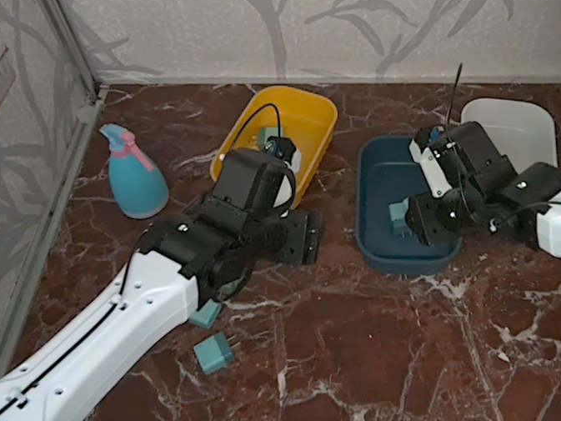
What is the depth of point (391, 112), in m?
1.187
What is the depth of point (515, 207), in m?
0.609
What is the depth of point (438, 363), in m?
0.880
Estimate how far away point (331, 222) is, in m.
1.029
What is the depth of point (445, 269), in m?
0.967
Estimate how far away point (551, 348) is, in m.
0.892
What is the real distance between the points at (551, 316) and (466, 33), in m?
0.549
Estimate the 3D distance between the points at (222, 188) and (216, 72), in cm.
68.0
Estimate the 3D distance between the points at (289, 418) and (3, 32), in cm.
74.7
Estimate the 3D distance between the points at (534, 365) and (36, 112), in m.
0.924
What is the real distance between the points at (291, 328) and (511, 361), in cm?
32.3
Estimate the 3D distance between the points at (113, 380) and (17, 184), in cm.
66.5
